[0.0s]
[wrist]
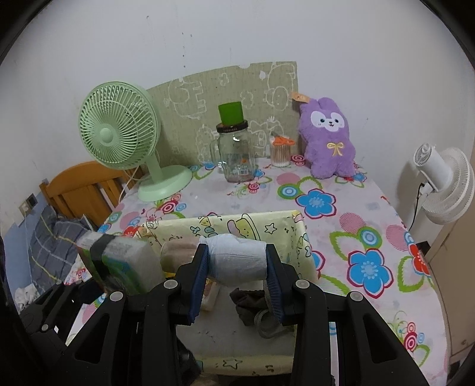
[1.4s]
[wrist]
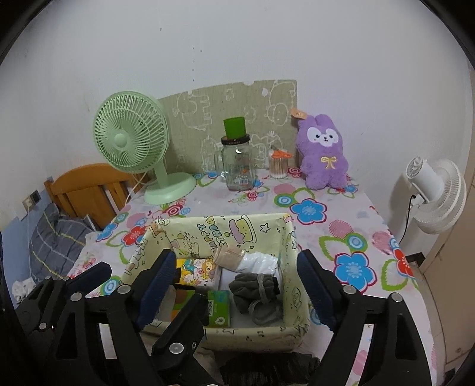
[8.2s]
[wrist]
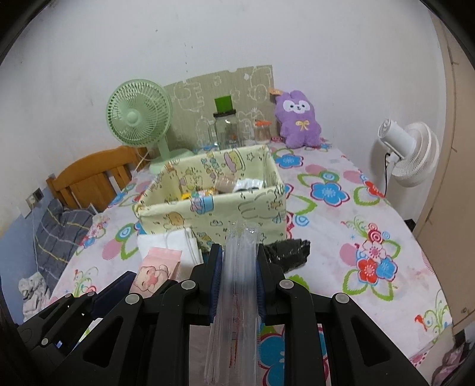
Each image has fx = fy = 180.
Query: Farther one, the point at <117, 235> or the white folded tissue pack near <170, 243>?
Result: point at <117, 235>
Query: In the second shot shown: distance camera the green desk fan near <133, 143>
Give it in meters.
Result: 0.344
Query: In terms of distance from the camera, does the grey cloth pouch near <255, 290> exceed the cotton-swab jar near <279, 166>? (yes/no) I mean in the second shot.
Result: No.
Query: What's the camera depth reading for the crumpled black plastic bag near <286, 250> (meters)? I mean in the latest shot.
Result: 0.207
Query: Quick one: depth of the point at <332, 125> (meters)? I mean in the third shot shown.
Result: 0.608
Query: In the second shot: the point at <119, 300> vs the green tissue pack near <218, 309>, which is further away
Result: green tissue pack near <218, 309>
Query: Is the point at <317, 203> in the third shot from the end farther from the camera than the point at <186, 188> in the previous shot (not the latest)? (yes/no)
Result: No.
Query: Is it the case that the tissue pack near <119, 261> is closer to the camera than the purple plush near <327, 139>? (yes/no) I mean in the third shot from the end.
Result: Yes.
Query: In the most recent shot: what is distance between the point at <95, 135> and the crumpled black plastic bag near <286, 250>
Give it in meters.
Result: 0.942
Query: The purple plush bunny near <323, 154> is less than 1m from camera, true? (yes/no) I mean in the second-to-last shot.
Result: Yes.
